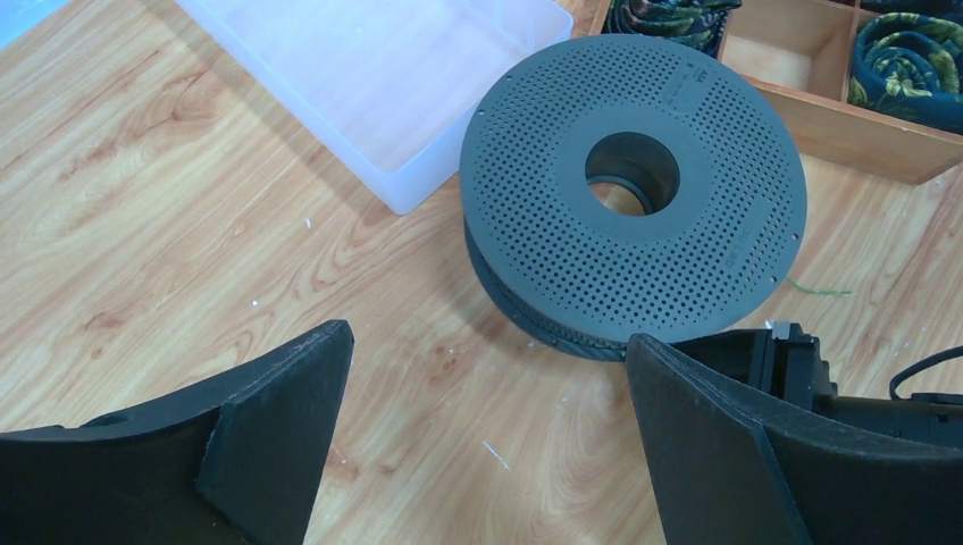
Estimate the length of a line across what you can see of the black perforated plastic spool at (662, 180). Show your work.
Physical size ≈ 19.9 cm
Opposite edges: (467, 236), (791, 144)
Size in the image = √((791 − 467)² + (236 − 144)²) = 337 px
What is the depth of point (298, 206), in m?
0.345
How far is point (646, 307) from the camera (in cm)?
25.6
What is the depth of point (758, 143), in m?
0.287
